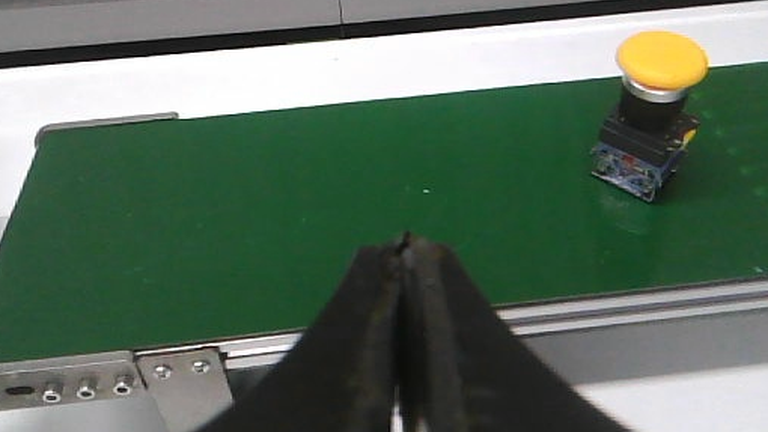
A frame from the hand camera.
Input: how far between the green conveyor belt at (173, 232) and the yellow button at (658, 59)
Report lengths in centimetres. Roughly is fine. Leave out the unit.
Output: 24
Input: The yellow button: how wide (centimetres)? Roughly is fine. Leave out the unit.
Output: 4
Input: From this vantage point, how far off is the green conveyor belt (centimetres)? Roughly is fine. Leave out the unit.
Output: 36
